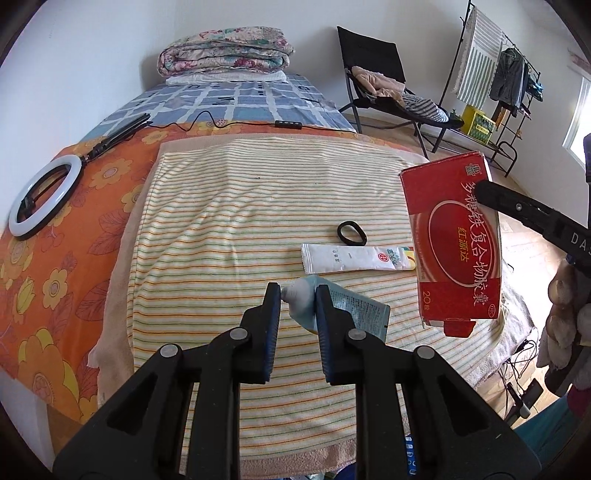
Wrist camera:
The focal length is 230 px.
[request] Distance of the striped towel at <236, 206> from camera < 150 millimeters? Answer yes or no.
[reply] no
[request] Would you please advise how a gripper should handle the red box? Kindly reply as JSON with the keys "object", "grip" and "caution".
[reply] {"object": "red box", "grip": "hold it gently by two opposite sides", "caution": "avoid squeezing hard, as the box could be crushed"}
[request] Report the point-to-point distance between the point at <354, 257> and point <328, 208>. Reply in plain English.
[reply] The segment joining the point at <354, 257> and point <328, 208> has a length of 93 millimeters.
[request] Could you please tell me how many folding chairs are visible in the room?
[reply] One folding chair
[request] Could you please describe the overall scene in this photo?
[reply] The photo shows a bedroom with a bed covered in orange floral and blue patterned fabric, with a striped cloth spread on top. A red box, a black ring and a couple of tubes are on or above the cloth, with black gripper jaws in the foreground. A black folding chair and a clothes rack stand in the background.
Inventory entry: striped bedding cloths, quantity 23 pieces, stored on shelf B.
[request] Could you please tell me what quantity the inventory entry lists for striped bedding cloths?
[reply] The entry lists 23 pieces of striped bedding cloths.
[request] Estimate how far from the lens the bed at <229, 99> is. Reply in plain English.
[reply] The bed at <229, 99> lies at roughly 736 millimeters from the camera.
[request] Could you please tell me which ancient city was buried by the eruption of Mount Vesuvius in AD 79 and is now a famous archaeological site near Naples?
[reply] Pompeii
